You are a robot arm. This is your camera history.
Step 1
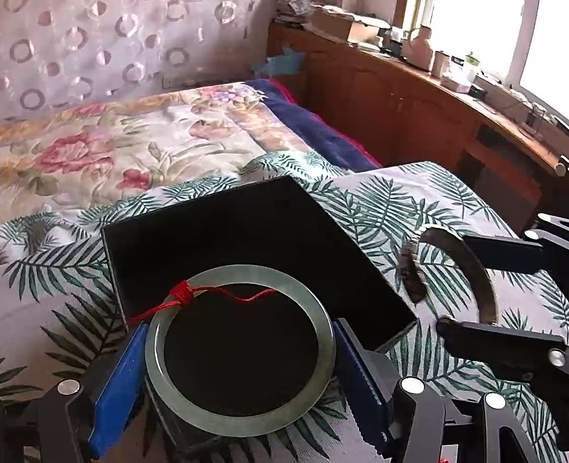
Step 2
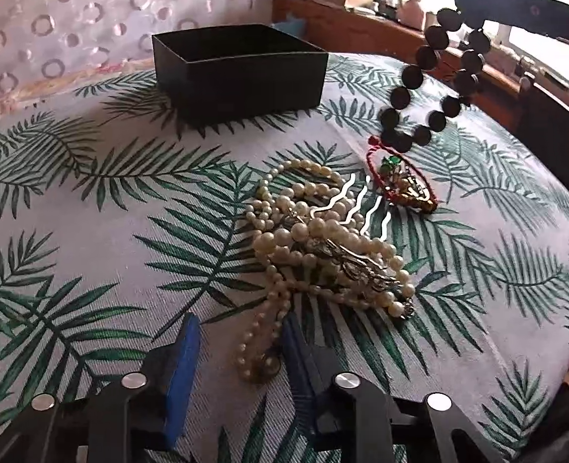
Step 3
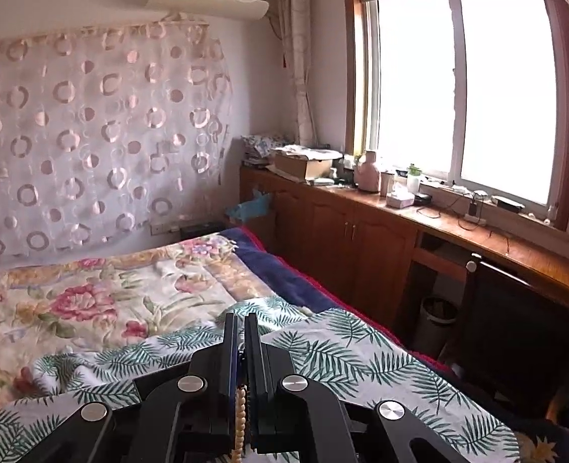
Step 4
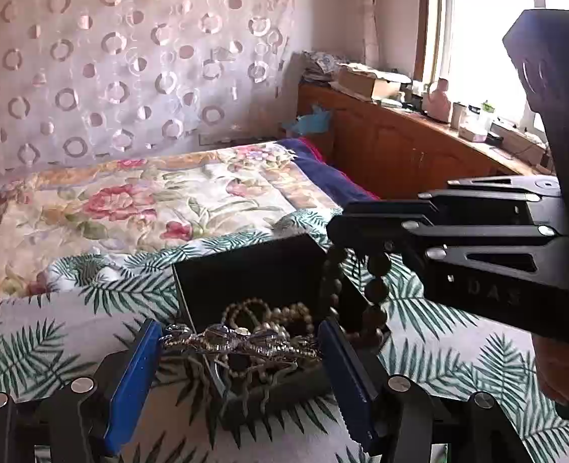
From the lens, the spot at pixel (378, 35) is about 177.2 centimetres away.
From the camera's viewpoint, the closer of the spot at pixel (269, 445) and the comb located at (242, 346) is the comb located at (242, 346).
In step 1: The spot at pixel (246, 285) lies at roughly 12.5 centimetres from the camera.
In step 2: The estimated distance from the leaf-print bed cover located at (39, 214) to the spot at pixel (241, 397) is 16.3 centimetres.
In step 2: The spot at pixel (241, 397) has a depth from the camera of 10.7 centimetres.
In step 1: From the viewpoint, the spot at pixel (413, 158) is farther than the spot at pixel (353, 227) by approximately 107.5 centimetres.
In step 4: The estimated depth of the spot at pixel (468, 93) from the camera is 151.2 centimetres.
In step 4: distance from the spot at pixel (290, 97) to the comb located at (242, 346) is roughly 225.1 centimetres
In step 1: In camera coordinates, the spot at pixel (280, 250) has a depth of 21.9 centimetres.
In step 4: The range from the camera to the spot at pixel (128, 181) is 107.6 centimetres.
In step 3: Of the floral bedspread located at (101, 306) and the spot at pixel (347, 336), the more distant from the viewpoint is the floral bedspread located at (101, 306).
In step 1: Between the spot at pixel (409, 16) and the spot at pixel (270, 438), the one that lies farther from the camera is the spot at pixel (409, 16).
